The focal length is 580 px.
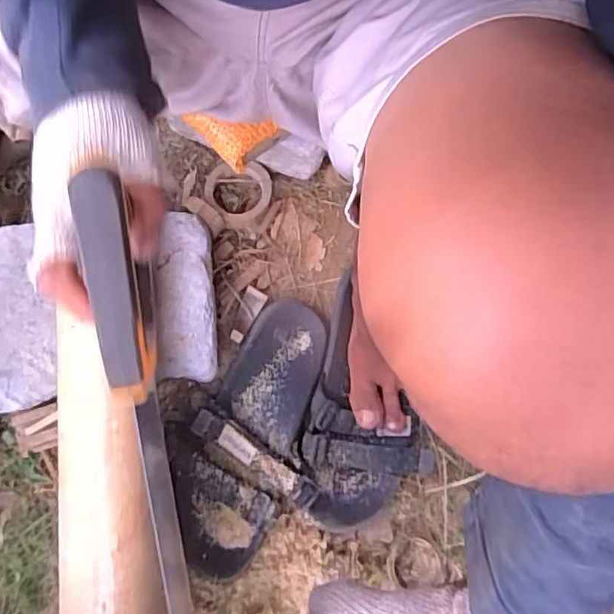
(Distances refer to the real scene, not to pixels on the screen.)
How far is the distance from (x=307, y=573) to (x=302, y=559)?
0.01 meters

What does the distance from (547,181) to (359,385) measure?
20.19 inches

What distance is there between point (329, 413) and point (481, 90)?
48.1 centimetres

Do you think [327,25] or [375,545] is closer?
[327,25]

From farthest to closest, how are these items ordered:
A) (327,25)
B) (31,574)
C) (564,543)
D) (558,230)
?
1. (31,574)
2. (327,25)
3. (564,543)
4. (558,230)

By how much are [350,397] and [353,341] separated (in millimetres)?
60

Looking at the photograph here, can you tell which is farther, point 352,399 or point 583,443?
point 352,399

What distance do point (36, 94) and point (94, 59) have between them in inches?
1.78

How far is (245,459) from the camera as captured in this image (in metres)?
0.62

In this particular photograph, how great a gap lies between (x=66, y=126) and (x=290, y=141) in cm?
34.4

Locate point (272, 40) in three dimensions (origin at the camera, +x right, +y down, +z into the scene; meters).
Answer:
(-0.027, -0.214, 0.429)

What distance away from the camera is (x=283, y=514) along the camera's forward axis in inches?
25.30

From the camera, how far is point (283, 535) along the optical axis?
2.092ft

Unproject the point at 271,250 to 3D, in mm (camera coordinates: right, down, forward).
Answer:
(-45, -71, 686)

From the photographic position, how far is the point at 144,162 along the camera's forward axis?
0.31 meters

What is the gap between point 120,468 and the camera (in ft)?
1.61

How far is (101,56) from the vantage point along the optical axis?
1.001 ft

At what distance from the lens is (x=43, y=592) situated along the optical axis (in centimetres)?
61.9

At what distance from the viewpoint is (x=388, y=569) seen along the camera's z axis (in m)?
0.66

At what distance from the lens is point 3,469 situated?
24.91 inches

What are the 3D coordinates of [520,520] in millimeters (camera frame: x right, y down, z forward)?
(118, 115, 376)

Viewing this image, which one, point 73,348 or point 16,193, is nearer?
point 73,348

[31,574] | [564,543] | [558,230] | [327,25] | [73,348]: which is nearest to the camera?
[558,230]
